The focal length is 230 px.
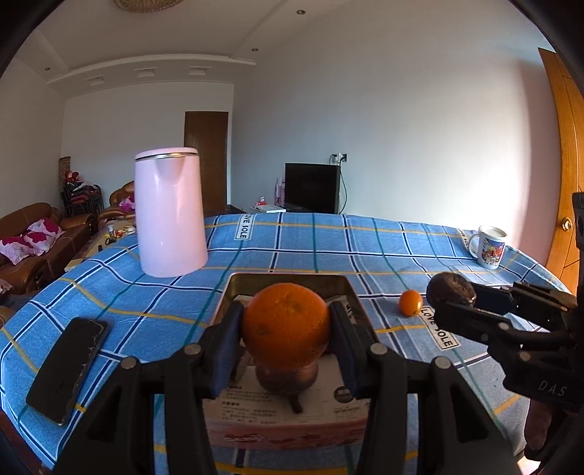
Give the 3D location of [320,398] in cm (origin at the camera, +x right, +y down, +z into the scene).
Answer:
(3.0, 12.7, 15.9)

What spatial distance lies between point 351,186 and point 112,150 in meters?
3.949

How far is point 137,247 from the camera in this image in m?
0.397

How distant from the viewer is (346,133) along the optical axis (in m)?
1.652

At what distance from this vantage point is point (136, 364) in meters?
0.061

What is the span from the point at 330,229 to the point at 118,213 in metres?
3.232

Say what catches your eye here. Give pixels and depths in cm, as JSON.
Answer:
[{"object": "round orange", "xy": [285, 325], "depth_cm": 9.5}]

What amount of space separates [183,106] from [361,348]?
459.8cm

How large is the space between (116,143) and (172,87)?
1457 mm

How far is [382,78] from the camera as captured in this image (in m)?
1.188

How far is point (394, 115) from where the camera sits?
122.9 centimetres

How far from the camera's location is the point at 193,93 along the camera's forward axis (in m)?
3.223

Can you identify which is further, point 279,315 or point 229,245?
point 229,245

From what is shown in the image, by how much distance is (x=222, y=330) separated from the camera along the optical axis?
0.297ft

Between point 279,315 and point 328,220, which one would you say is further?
point 328,220

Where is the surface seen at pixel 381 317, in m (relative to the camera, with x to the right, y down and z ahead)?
(0.126, 0.088, 0.265)

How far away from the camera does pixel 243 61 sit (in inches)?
103.00

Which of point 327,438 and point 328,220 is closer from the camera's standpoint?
point 327,438
